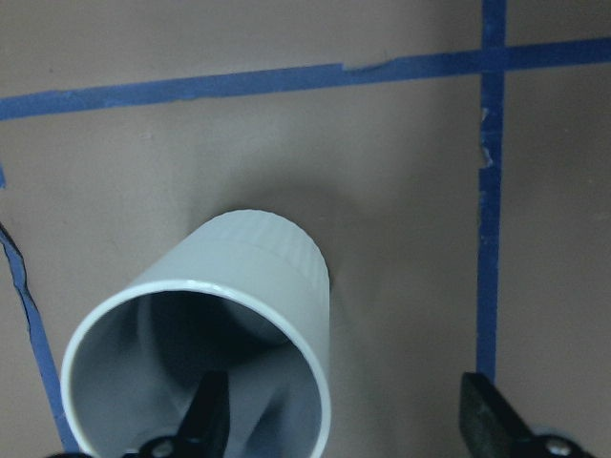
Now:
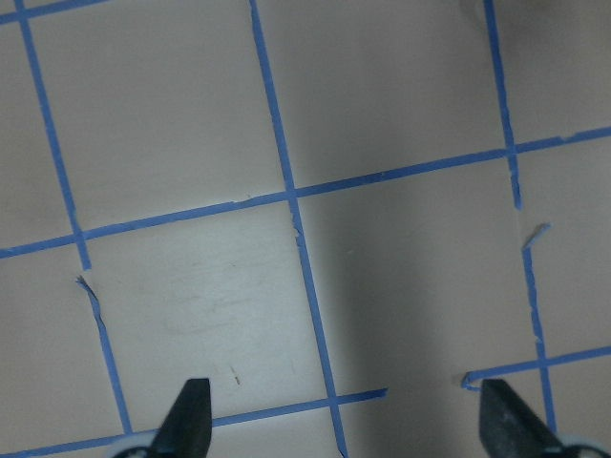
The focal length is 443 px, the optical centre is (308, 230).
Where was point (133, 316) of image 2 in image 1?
[96, 296]
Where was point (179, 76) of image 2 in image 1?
out of view
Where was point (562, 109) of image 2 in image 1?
out of view
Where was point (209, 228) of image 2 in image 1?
[276, 124]
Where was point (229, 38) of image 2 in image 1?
out of view
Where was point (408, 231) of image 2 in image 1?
out of view
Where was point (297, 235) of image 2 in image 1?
[485, 163]
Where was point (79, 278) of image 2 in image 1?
out of view
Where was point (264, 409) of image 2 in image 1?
out of view
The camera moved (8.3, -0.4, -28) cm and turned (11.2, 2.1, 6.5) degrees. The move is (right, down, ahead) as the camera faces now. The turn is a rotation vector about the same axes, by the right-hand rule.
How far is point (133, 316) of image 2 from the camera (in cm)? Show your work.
Same point in image 1: (96, 296)
Lens distortion: small
Without the rotation = (96, 296) rotated by (-11.2, -2.1, -6.5) degrees = (78, 417)
Parallax in y = 417 − 316 = 101 px
Pixels from centre = 417 − 230 = 187 px
Depth = (focal length × move down − pixels from centre × move ahead) ÷ parallax = (443 × (-0.4) − 187 × (-28)) ÷ 101 = (-177.2 − (-5236)) ÷ 101 = 5058.8 ÷ 101 = 50.1 cm
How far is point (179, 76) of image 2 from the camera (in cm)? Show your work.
Same point in image 1: out of view, so can't triangulate
Depth by eye ≈ 47.1 cm
